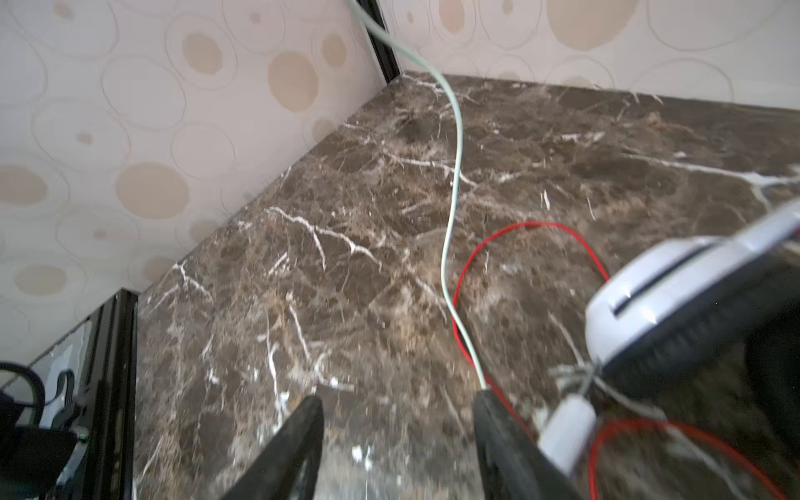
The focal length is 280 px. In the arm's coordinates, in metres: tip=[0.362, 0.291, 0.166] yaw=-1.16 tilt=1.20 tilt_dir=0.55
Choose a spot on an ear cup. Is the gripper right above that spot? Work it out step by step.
Ear cup: pixel (671, 346)
Where the gripper would land: (471, 458)
Error right in the picture ≈ 0.112 m
Error up in the picture ≈ 0.027 m
Picture right, in the arm's axes = (cos(yaw), sin(yaw)) = (cos(-1.16), sin(-1.16)) = (0.399, -0.917)
Picture up, in the arm's axes = (-sin(yaw), cos(yaw)) = (0.917, 0.399)
Move = error right × picture right + error up × picture up = 0.112 × (0.399, -0.917) + 0.027 × (0.917, 0.399) = (0.069, -0.092) m
New position = tip + move = (0.362, 0.291) + (0.069, -0.092) = (0.431, 0.199) m
Length of the move = √(0.069² + (-0.092)²) = 0.115 m
Lined up (within 0.02 m)? 0.115 ≥ 0.02, so no
